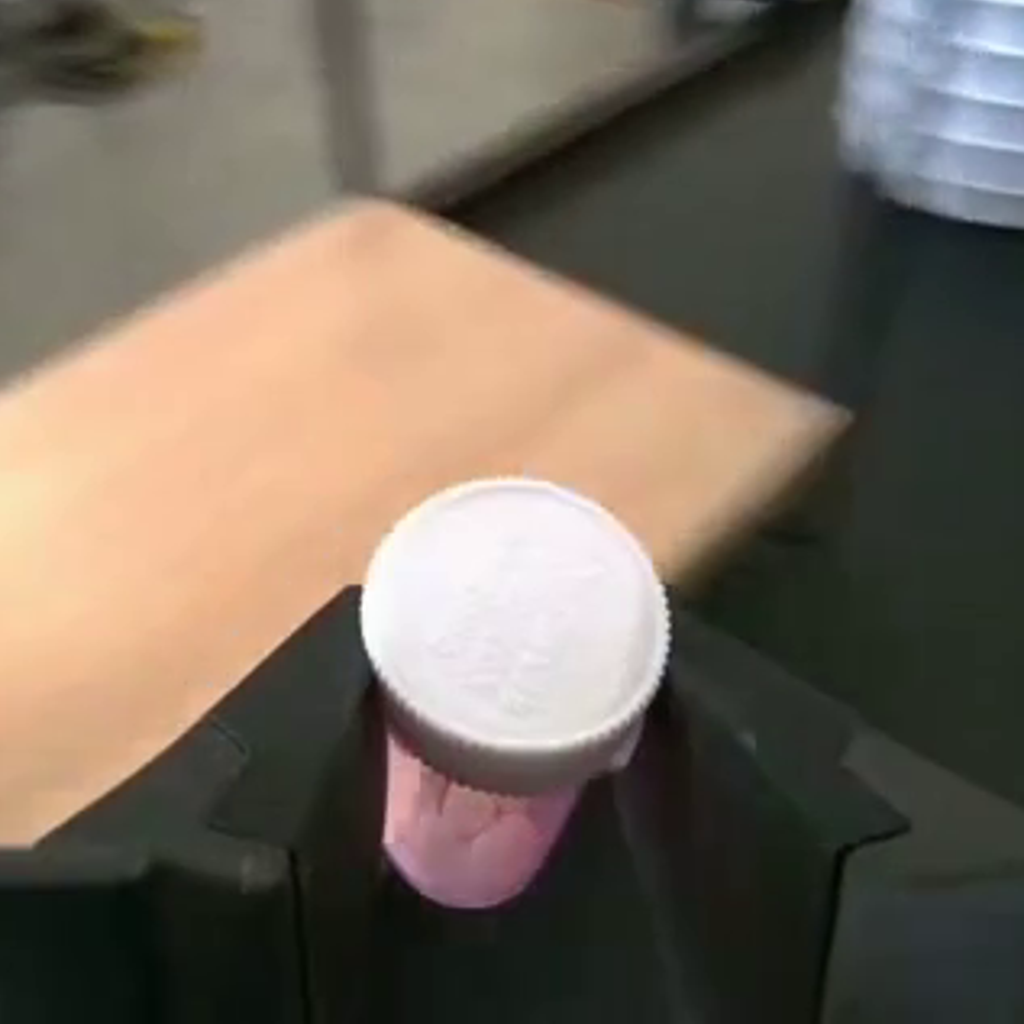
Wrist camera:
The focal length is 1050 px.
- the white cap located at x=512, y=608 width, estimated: 2.5 cm
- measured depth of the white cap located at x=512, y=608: 8.8 cm
